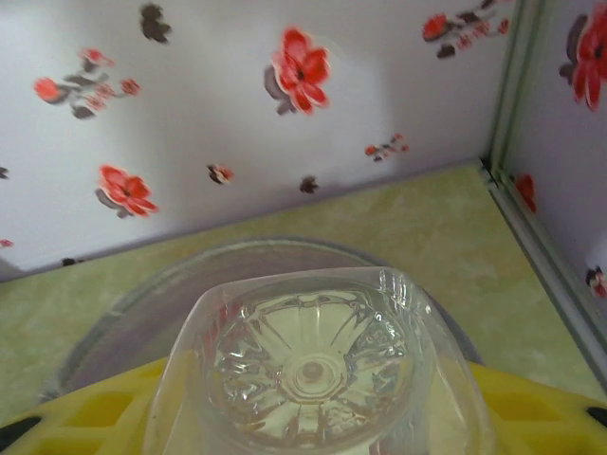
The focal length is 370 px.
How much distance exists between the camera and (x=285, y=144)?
557 mm

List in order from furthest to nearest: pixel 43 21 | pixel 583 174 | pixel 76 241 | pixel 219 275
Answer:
pixel 76 241
pixel 583 174
pixel 43 21
pixel 219 275

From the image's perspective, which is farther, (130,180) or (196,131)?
(130,180)

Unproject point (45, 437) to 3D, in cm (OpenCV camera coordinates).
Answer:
(-4.1, 3.3, 5.8)

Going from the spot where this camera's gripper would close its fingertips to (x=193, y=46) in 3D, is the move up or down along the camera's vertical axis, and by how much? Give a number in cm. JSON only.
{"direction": "up", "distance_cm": 24.9}

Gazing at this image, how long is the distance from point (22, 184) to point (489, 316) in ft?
2.248

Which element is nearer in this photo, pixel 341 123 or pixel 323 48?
pixel 323 48

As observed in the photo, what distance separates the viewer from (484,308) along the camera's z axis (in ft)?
1.519

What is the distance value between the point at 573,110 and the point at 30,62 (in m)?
0.630

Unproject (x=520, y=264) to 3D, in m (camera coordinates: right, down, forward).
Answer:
(0.282, 0.049, 0.483)

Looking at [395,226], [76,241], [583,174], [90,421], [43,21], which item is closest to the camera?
[90,421]

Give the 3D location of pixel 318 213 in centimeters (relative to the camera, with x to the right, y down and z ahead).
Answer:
(2.0, -2.4, 61.6)

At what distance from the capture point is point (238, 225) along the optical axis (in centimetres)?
64.3

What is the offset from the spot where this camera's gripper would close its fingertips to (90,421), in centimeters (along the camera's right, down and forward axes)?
(-4.1, -0.1, -2.6)

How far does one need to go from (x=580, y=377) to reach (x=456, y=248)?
0.659ft

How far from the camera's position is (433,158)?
0.614 meters

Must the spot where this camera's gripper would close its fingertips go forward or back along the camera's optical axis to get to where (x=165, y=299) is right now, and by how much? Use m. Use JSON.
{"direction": "forward", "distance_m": 0.157}

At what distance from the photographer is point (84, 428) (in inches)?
2.40

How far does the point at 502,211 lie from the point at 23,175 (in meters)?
0.713

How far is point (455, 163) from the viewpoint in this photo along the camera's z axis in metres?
0.621

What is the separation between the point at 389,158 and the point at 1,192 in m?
0.606

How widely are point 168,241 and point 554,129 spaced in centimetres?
61.4

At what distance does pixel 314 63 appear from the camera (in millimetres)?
464

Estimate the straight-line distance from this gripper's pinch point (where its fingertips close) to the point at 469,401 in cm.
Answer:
3.9

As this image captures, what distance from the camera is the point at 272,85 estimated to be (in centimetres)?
48.1

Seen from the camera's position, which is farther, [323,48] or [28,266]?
[28,266]

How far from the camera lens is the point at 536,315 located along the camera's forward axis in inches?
17.46
